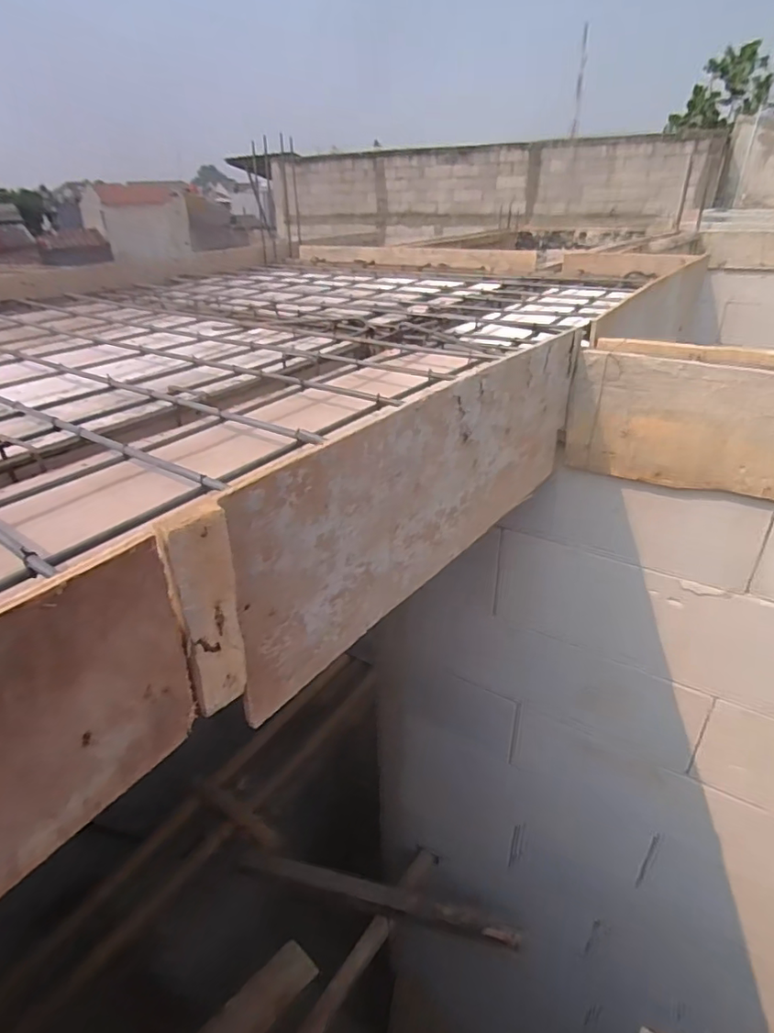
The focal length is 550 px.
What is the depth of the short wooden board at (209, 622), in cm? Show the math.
Endpoints: (188, 505), (223, 709)
True size ≈ 13.1 cm
Size in the image = √((223 − 188)² + (709 − 505)²) = 207 px
Distance from the camera = focal length × true size ÷ size in the image = 550 × 13.1 ÷ 207 = 34.8 cm
